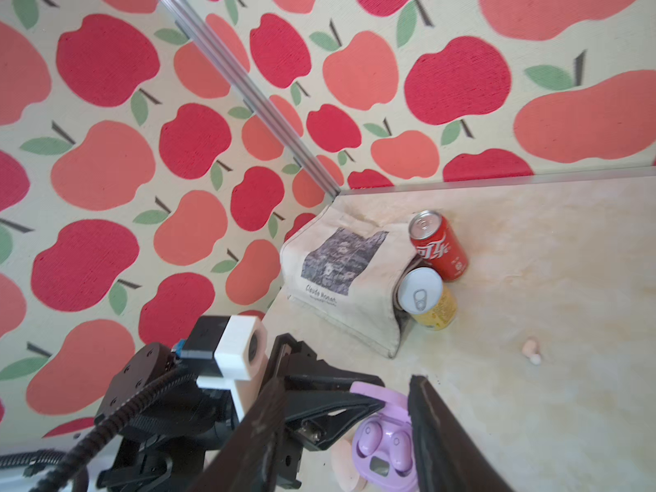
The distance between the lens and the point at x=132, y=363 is 26 cm.
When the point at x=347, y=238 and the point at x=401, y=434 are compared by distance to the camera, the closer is the point at x=401, y=434.
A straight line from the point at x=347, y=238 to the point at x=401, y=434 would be 46 cm long.
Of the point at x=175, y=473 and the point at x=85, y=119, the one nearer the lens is the point at x=175, y=473.
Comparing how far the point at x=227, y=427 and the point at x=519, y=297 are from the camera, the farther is the point at x=519, y=297.
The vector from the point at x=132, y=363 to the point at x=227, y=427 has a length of 10 cm.
